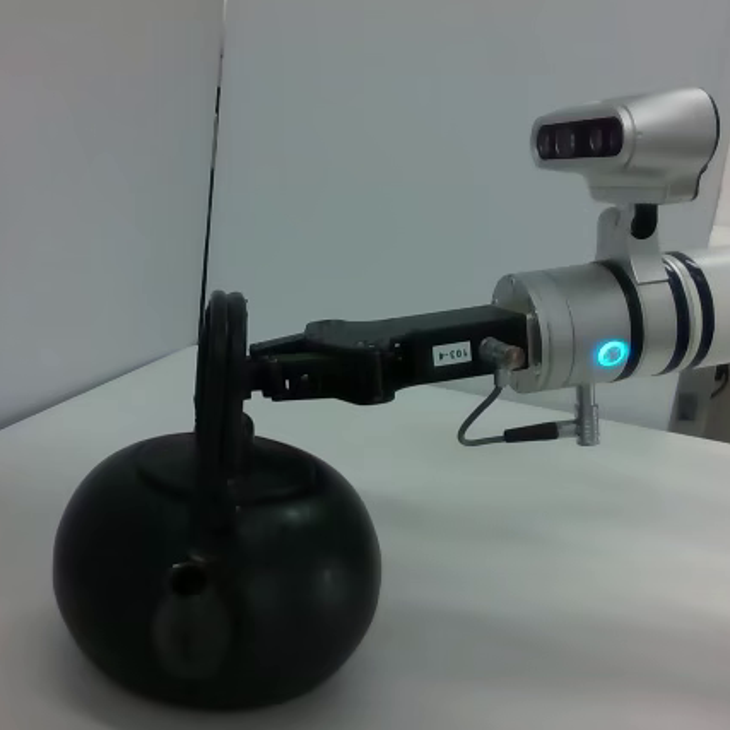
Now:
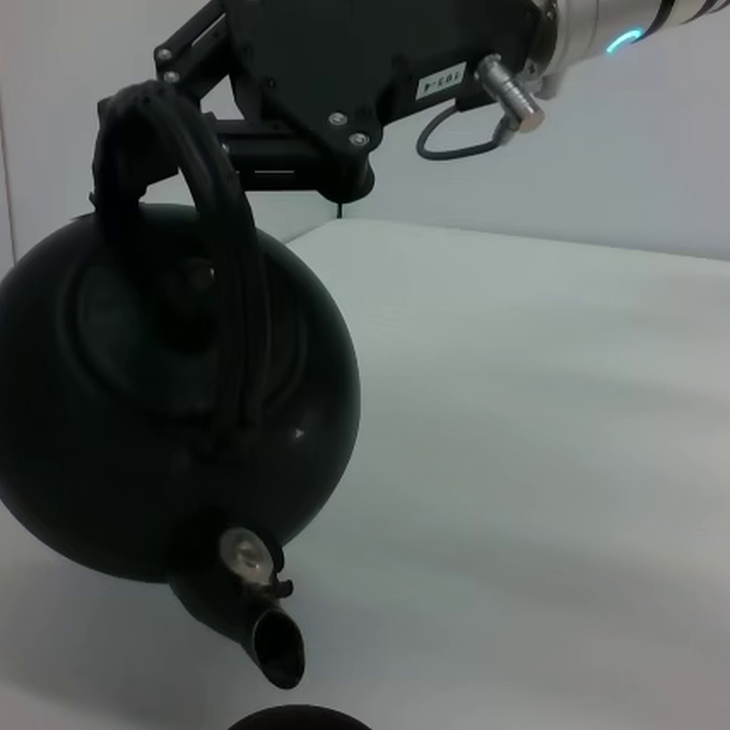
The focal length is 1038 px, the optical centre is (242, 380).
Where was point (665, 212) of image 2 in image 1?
hidden
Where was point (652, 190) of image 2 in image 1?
hidden
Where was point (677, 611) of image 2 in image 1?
out of view
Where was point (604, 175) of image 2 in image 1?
hidden
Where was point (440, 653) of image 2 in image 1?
out of view
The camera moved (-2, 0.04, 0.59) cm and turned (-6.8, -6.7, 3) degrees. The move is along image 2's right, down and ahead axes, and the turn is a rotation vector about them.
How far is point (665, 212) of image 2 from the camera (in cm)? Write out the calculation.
Match in image 1: hidden, so can't triangulate
Depth by eye: about 81.0 cm
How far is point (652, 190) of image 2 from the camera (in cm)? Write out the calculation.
Match in image 1: hidden, so can't triangulate
Depth by eye: about 80.8 cm
